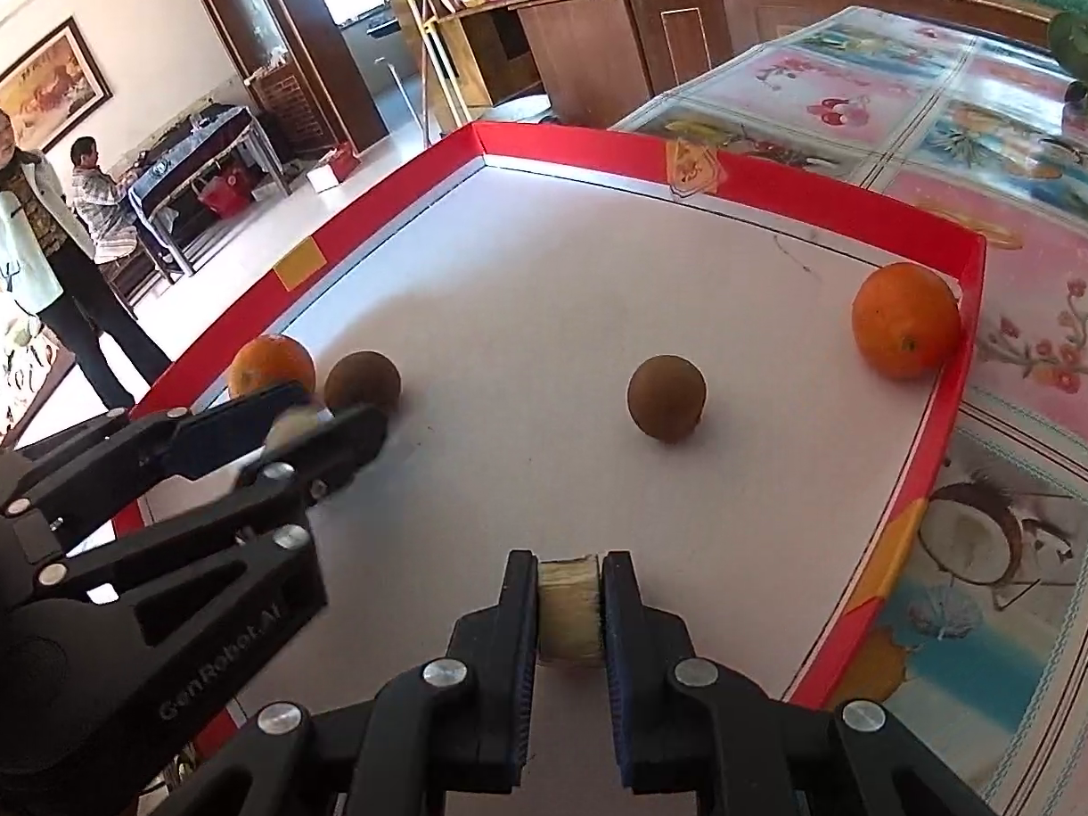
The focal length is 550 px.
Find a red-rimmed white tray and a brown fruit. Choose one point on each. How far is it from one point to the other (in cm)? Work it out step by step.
Red-rimmed white tray: pixel (521, 262), depth ≈ 22.0 cm
Brown fruit: pixel (665, 387), depth ≈ 14.0 cm
Gap in the image plane ≈ 7.2 cm
Depth gap = 22.0 - 14.0 = 8.0 cm
Total distance = √(gap in the image plane² + depth gap²) = √(7.2² + 8.0²) = 10.8 cm
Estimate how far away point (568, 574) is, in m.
0.12
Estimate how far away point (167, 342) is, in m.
2.26
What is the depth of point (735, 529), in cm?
13.2
